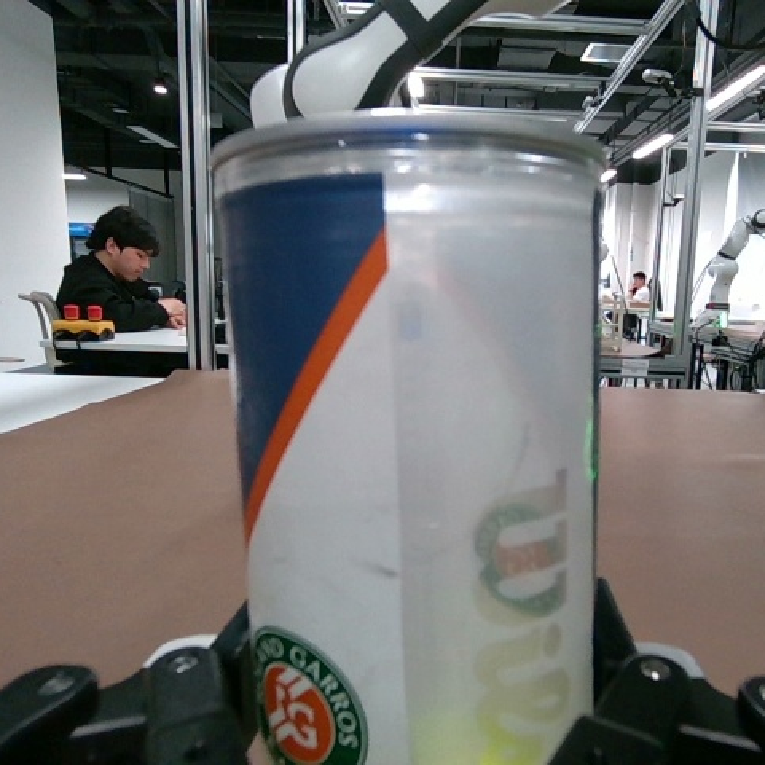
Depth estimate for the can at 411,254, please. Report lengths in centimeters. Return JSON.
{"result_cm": 8.6}
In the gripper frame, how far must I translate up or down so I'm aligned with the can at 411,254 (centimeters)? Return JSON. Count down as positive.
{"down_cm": -8.8}
